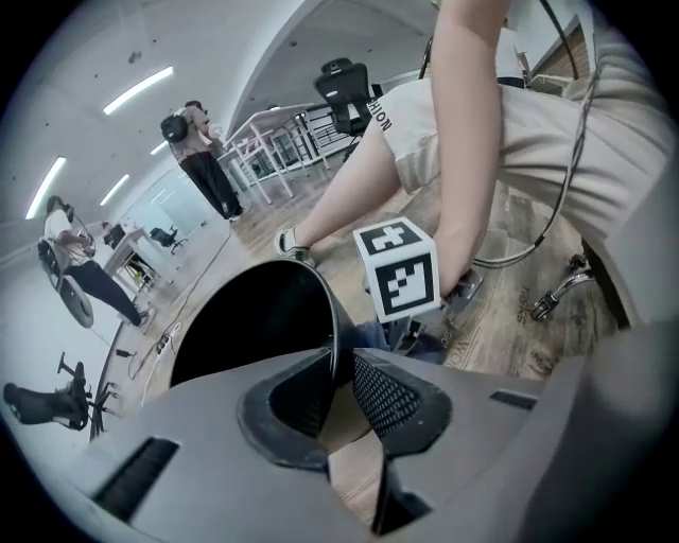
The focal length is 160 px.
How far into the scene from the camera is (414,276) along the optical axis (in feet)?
0.44

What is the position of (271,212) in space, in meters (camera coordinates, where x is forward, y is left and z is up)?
(1.325, 0.625, 0.526)

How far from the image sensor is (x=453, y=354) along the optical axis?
245 mm

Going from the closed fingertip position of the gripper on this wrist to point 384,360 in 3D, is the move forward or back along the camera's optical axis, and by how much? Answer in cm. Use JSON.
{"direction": "back", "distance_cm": 2.1}

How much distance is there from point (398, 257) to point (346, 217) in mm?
324

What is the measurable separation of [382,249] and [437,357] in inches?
9.05

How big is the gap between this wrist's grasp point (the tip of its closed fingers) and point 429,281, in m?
0.09

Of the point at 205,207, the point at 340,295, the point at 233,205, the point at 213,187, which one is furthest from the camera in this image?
the point at 205,207

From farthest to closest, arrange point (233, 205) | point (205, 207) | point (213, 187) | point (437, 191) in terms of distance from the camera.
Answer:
point (205, 207)
point (233, 205)
point (213, 187)
point (437, 191)

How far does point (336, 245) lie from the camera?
1.997 feet

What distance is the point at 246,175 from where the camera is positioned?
3425mm

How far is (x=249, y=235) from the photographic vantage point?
1106 mm

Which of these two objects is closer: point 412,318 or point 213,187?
point 412,318

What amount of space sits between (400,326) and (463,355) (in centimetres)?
19.1

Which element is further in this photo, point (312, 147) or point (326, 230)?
point (312, 147)

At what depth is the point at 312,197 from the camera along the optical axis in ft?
3.89

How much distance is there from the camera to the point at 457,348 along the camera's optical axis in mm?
248

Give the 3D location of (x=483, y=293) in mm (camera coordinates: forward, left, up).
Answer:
(291, -322, -50)

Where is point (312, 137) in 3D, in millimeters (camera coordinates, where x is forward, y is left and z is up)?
(2162, 466, 2200)

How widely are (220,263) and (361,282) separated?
1.06 m

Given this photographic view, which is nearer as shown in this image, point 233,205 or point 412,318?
point 412,318

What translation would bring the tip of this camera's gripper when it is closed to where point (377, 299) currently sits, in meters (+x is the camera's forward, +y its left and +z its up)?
(0.032, -0.025, 0.028)

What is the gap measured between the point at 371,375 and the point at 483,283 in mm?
387

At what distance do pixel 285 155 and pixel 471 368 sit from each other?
4122 mm

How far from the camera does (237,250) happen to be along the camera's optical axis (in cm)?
100.8

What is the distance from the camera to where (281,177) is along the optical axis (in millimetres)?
1348

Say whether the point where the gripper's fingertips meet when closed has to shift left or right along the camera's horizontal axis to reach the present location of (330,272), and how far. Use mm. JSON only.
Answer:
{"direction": "left", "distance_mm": 42}
